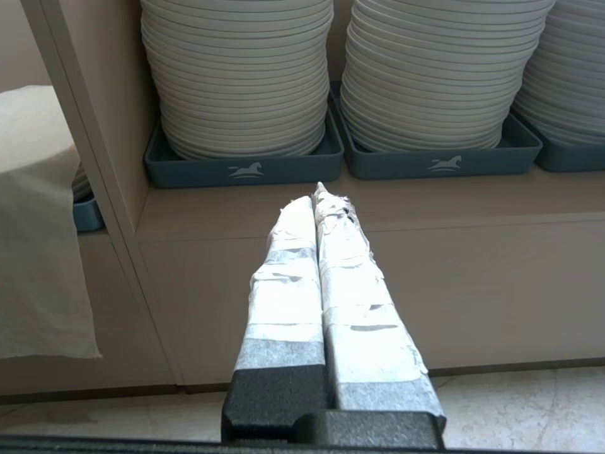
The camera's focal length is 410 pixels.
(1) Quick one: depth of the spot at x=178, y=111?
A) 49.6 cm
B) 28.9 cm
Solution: A)
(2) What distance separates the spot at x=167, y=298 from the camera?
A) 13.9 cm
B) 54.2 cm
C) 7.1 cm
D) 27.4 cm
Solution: B)
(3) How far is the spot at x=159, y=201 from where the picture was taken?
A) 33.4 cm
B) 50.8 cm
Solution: B)
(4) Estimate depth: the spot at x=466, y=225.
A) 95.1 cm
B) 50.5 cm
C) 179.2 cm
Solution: B)
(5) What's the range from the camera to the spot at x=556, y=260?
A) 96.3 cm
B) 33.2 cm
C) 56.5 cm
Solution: C)
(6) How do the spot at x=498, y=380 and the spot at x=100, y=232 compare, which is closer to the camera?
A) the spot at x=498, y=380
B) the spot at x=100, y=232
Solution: B)
